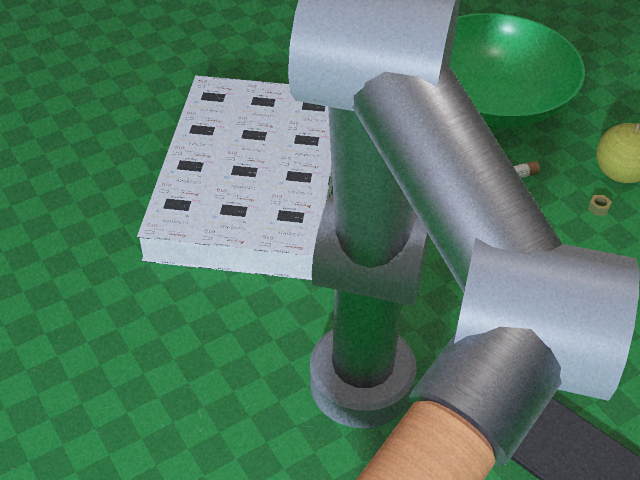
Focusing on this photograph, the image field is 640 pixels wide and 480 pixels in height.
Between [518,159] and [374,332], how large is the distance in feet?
1.23

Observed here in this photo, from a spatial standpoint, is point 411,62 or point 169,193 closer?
point 411,62

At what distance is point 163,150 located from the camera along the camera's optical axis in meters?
0.97

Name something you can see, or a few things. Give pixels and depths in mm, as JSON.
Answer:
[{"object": "bowl", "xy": [514, 68], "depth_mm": 1068}]

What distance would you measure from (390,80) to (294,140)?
1.676 feet

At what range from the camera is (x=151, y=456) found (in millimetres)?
727

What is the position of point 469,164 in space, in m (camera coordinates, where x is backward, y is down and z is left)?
(-0.416, -0.035, -0.069)

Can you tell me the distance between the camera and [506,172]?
0.42m

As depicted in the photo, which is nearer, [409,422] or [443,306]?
[409,422]

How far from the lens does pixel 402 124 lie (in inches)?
16.81

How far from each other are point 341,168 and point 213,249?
0.34m

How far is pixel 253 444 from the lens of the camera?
28.97 inches

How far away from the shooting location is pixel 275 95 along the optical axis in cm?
98.5

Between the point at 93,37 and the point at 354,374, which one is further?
the point at 93,37

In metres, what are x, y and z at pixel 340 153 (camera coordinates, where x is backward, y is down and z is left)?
(-0.514, -0.049, -0.012)

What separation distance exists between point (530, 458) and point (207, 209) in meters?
0.37

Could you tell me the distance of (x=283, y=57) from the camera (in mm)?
1089

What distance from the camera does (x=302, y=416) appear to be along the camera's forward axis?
0.75 metres
